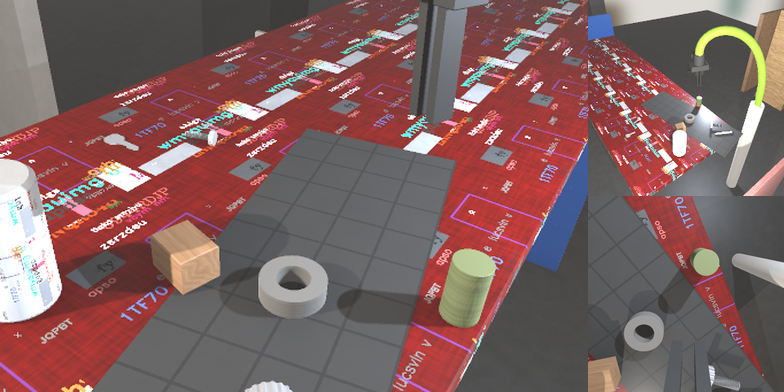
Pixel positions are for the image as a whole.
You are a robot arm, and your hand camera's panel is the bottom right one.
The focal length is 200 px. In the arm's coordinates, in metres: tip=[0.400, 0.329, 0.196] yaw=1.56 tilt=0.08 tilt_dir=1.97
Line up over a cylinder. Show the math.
Cylinder: at (704, 261)
Spot straight below the gripper: (681, 289)
Error right in the image ~ 0.030 m
Error up in the image ~ 0.053 m
Image right, in the arm's axes = (cos(yaw), sin(yaw)) = (cos(1.56), sin(1.56)) = (0.011, 1.000)
Image up, in the arm's axes = (-sin(yaw), cos(yaw)) = (-1.000, 0.011)
Move = error right * image right + error up * image up = 0.030 * (0.011, 1.000) + 0.053 * (-1.000, 0.011) = (-0.053, 0.031) m
Target = tip + move = (0.400, 0.329) + (-0.053, 0.031) = (0.347, 0.360) m
Length of the move = sqrt((-0.053)**2 + 0.031**2) = 0.061 m
Lined up already (within 0.02 m)? 0.061 >= 0.02, so no
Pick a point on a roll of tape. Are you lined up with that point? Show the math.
Roll of tape: at (639, 340)
Spot straight below the gripper: (681, 289)
Error right in the image ~ -0.066 m
Error up in the image ~ -0.081 m
Image right, in the arm's axes = (cos(yaw), sin(yaw)) = (cos(1.56), sin(1.56)) = (0.011, 1.000)
Image up, in the arm's axes = (-sin(yaw), cos(yaw)) = (-1.000, 0.011)
Move = error right * image right + error up * image up = -0.066 * (0.011, 1.000) + (-0.081) * (-1.000, 0.011) = (0.080, -0.067) m
Target = tip + move = (0.400, 0.329) + (0.080, -0.067) = (0.480, 0.262) m
Length of the move = sqrt(0.080**2 + (-0.067)**2) = 0.104 m
Lined up (within 0.02 m)? 0.104 >= 0.02, so no
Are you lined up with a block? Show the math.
Block: at (598, 376)
Spot straight below the gripper: (681, 289)
Error right in the image ~ -0.125 m
Error up in the image ~ -0.124 m
Image right, in the arm's axes = (cos(yaw), sin(yaw)) = (cos(1.56), sin(1.56)) = (0.011, 1.000)
Image up, in the arm's axes = (-sin(yaw), cos(yaw)) = (-1.000, 0.011)
Move = error right * image right + error up * image up = -0.125 * (0.011, 1.000) + (-0.124) * (-1.000, 0.011) = (0.123, -0.126) m
Target = tip + move = (0.400, 0.329) + (0.123, -0.126) = (0.523, 0.203) m
Length of the move = sqrt(0.123**2 + (-0.126)**2) = 0.176 m
Lined up (within 0.02 m)? 0.176 >= 0.02, so no
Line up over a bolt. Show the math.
Bolt: at (723, 380)
Spot straight below the gripper: (681, 289)
Error right in the image ~ 0.073 m
Error up in the image ~ -0.157 m
Image right, in the arm's axes = (cos(yaw), sin(yaw)) = (cos(1.56), sin(1.56)) = (0.011, 1.000)
Image up, in the arm's axes = (-sin(yaw), cos(yaw)) = (-1.000, 0.011)
Move = error right * image right + error up * image up = 0.073 * (0.011, 1.000) + (-0.157) * (-1.000, 0.011) = (0.158, 0.071) m
Target = tip + move = (0.400, 0.329) + (0.158, 0.071) = (0.558, 0.400) m
Length of the move = sqrt(0.158**2 + 0.071**2) = 0.173 m
Lined up already (within 0.02 m)? 0.173 >= 0.02, so no
